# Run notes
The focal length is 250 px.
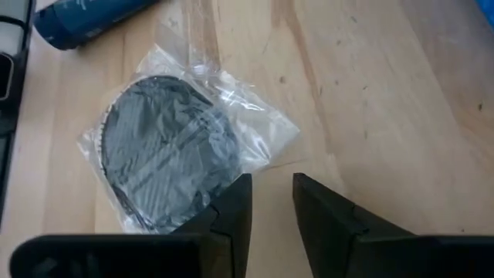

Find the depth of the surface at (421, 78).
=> I'd say 10.3 cm.
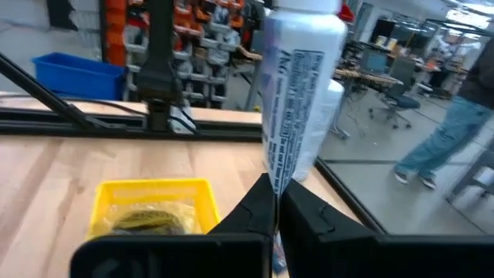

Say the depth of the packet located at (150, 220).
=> Estimated at 31.4 cm.
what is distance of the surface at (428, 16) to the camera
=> Estimated at 466.1 cm.
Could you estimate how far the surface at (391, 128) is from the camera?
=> 371.3 cm, roughly.
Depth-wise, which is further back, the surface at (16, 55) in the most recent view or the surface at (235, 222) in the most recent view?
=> The surface at (16, 55) in the most recent view is further.
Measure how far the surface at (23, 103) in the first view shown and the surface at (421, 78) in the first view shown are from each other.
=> That's roughly 27.8 cm.
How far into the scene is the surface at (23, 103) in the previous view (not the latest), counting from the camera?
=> 20.5 cm or so.
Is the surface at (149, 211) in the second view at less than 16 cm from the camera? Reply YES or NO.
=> NO.
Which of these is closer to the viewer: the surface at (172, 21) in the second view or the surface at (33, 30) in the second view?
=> That would be the surface at (172, 21) in the second view.
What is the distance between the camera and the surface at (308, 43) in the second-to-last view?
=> About 12.6 cm.
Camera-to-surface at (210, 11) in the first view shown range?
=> That's 15.6 cm.
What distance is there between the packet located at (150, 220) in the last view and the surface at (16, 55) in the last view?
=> Somewhere around 353.0 cm.
